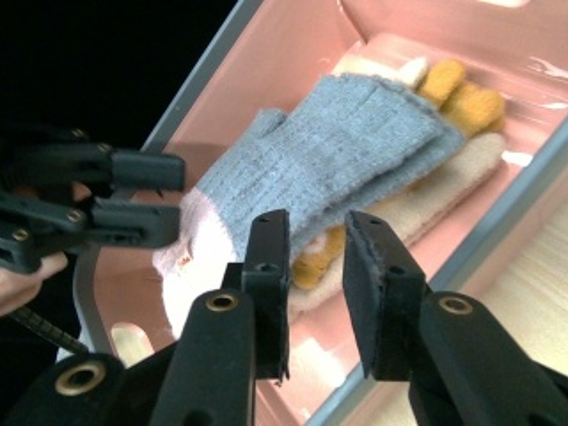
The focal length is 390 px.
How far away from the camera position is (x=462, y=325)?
0.202 ft

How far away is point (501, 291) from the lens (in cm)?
18.4

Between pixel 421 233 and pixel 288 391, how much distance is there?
0.121 m

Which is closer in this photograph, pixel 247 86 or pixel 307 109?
pixel 307 109

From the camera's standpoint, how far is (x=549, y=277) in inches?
6.89

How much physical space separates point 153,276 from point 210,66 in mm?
156

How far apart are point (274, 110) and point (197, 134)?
0.060 meters

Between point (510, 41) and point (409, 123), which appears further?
point (510, 41)

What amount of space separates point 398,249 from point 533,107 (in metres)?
0.161

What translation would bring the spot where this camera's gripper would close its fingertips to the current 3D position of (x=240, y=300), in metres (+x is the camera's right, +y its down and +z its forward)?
(-0.015, 0.009, -0.045)

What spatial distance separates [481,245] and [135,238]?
15.3 centimetres

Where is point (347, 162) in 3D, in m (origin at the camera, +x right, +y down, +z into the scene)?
(0.027, -0.022, 0.168)

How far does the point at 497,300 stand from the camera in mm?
184

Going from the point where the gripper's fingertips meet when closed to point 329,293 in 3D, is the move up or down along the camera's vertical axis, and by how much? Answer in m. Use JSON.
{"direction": "down", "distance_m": 0.035}

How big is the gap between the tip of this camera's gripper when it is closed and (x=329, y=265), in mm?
87

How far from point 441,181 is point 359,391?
0.358 feet

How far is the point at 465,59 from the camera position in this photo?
221 millimetres

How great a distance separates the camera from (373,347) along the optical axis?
0.076 metres

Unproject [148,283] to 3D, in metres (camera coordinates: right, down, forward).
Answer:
(-0.100, 0.052, 0.283)

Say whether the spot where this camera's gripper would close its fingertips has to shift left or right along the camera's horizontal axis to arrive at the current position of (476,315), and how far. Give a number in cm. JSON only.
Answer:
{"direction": "right", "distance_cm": 2.5}

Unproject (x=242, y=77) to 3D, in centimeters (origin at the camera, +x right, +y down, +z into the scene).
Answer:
(-2.7, -8.8, 25.0)

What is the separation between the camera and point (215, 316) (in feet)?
0.208

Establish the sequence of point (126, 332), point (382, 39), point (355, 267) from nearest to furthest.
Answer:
point (355, 267) < point (126, 332) < point (382, 39)

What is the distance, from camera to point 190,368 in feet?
0.171

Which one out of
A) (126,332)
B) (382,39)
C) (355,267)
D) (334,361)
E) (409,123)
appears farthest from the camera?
(382,39)

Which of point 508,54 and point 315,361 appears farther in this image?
point 315,361

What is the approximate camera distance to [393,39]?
26.0 cm
